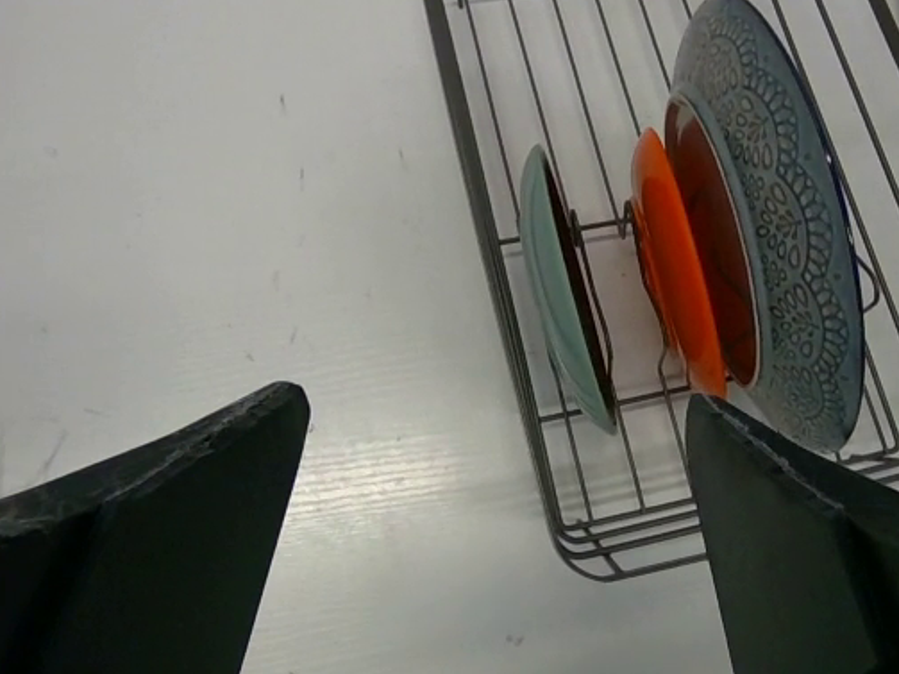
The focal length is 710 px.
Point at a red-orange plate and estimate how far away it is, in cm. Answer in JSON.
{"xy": [669, 256], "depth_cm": 30.7}
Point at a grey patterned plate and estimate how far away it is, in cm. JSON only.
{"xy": [731, 59], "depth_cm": 26.3}
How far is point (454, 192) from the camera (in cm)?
44.9
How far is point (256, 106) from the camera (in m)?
0.45
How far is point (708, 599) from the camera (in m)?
0.39
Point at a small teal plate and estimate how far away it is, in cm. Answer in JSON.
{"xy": [546, 238], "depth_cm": 29.7}
